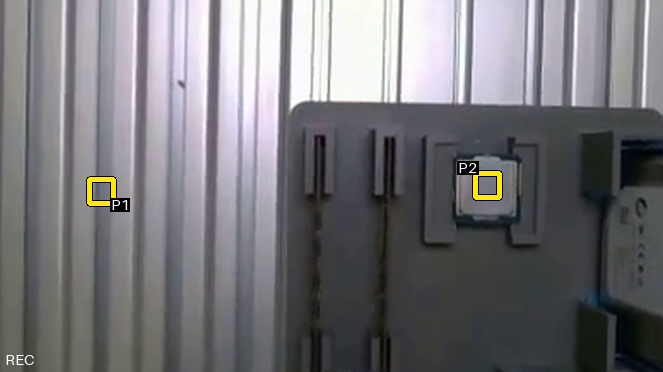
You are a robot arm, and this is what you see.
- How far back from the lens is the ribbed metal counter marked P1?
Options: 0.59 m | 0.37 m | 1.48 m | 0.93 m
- 0.37 m
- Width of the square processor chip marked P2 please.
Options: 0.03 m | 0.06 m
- 0.03 m
